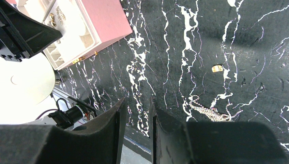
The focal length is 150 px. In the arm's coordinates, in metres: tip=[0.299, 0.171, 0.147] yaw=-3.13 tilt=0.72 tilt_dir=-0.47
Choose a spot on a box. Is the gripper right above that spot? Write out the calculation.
Box: pixel (105, 20)
Where the gripper would land: (189, 58)
Offset right in the image ≈ -0.128 m
Offset up in the image ≈ 0.053 m
Image right, in the arm's axes = (cos(yaw), sin(yaw)) = (cos(-3.13), sin(-3.13)) = (-1.000, -0.012)
Image up, in the arm's axes = (-sin(yaw), cos(yaw)) = (0.012, -1.000)
Move = offset right × image right + offset up × image up = -0.128 × (-1.000, -0.012) + 0.053 × (0.012, -1.000) = (0.129, -0.051) m
Target = tip + move = (0.299, 0.171) + (0.129, -0.051) = (0.428, 0.120) m
Length of the move = √(0.129² + (-0.051)²) = 0.139 m
Lined up (within 0.02 m)? 0.139 ≥ 0.02, so no
